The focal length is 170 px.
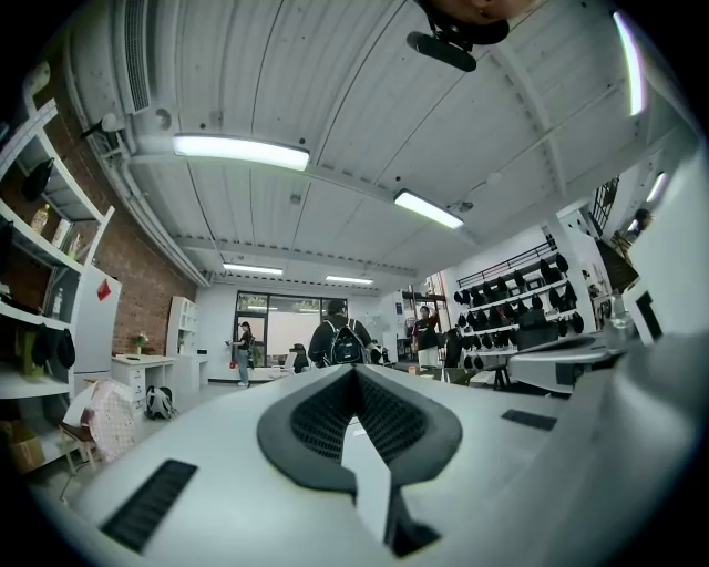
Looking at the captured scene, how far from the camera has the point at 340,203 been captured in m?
2.238

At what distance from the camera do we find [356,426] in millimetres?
522

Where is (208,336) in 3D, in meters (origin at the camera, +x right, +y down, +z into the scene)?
(-3.812, 1.380, 3.537)

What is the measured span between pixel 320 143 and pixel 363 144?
441mm

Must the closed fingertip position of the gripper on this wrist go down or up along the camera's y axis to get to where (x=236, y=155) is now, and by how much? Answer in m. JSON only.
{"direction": "up", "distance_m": 1.135}

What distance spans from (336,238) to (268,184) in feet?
5.046

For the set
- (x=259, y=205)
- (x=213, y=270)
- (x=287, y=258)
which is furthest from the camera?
(x=213, y=270)

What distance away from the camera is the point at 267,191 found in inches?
74.01

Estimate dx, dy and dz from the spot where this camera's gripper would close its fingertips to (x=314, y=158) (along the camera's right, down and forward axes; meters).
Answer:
(-0.430, -1.420, 1.445)

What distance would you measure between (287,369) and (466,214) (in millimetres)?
4767

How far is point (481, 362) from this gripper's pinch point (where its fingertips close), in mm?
3416

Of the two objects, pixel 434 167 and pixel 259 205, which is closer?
pixel 434 167

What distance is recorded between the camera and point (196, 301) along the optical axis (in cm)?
361.5

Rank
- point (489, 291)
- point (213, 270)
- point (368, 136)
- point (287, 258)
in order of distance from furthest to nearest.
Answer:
point (213, 270)
point (287, 258)
point (489, 291)
point (368, 136)

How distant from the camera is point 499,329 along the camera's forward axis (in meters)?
2.193

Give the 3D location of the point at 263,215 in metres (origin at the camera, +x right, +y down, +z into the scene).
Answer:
(-1.373, -1.056, 2.289)

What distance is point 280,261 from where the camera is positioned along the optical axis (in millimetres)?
3760

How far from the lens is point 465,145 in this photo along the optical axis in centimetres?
134.0

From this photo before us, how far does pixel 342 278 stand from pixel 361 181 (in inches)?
96.00

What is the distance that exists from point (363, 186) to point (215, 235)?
2.776m

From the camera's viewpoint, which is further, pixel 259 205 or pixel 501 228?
pixel 501 228

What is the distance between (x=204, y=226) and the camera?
2.244m

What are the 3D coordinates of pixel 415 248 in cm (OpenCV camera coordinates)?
(140.4, -79.3, 356.1)

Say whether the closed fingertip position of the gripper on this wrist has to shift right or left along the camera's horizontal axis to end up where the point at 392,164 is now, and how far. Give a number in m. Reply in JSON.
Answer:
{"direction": "right", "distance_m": 0.451}

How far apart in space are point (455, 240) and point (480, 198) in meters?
1.232

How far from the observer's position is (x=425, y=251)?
12.257ft
